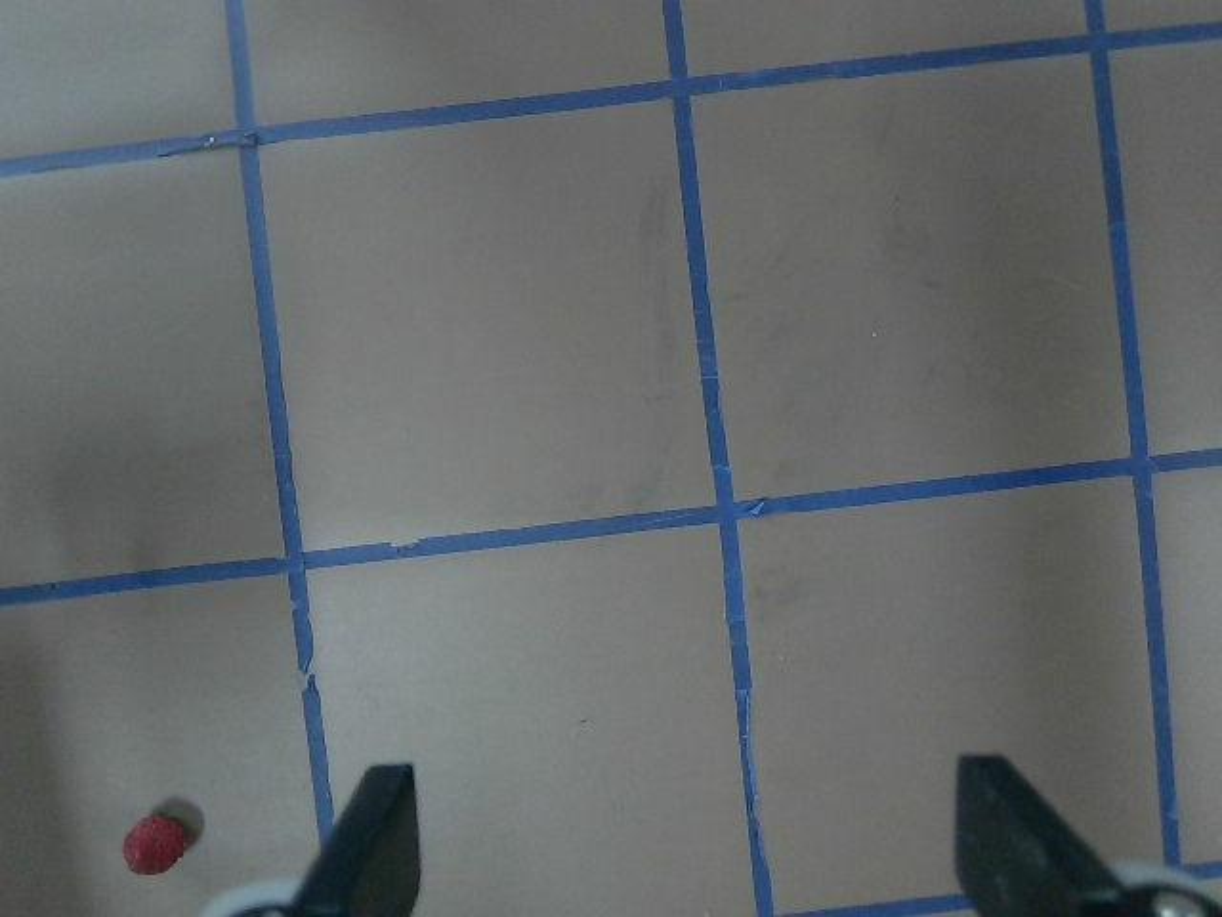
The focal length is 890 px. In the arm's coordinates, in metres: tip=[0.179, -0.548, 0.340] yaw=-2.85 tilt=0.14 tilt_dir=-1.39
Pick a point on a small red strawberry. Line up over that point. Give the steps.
Small red strawberry: at (155, 845)
Where the gripper would land: (634, 584)
Error right in the picture ≈ -0.262 m
Error up in the picture ≈ -0.132 m
Picture right, in the arm's axes = (cos(yaw), sin(yaw)) = (cos(-2.85), sin(-2.85)) = (-0.958, -0.287)
Picture up, in the arm's axes = (-sin(yaw), cos(yaw)) = (0.287, -0.958)
Move = error right * picture right + error up * picture up = -0.262 * (-0.958, -0.287) + (-0.132) * (0.287, -0.958) = (0.213, 0.202) m
New position = tip + move = (0.179, -0.548) + (0.213, 0.202) = (0.392, -0.346) m
Length of the move = sqrt(0.213^2 + 0.202^2) = 0.294 m
Lined up to begin with (within 0.02 m)? 0.294 >= 0.02, so no
